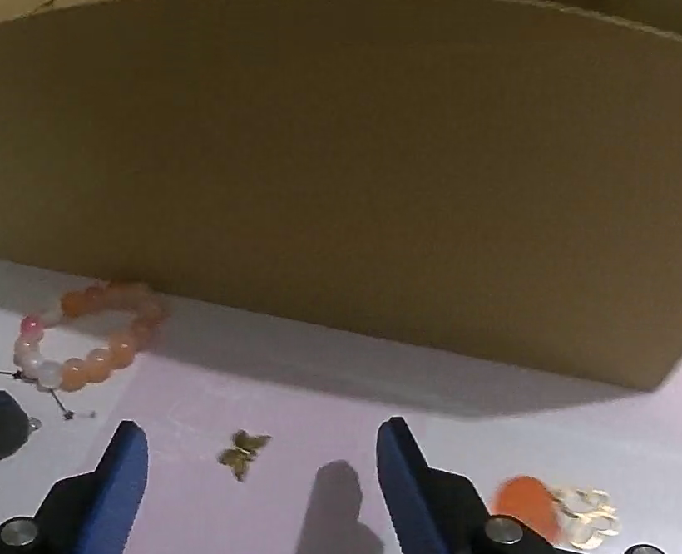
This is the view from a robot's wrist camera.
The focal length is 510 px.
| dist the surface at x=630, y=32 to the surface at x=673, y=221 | 4.6 centimetres |
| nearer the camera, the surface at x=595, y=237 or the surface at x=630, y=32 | The surface at x=630, y=32 |
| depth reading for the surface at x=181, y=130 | 11.7 centimetres |
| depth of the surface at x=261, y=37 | 9.4 centimetres |
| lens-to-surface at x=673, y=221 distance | 9.9 centimetres |
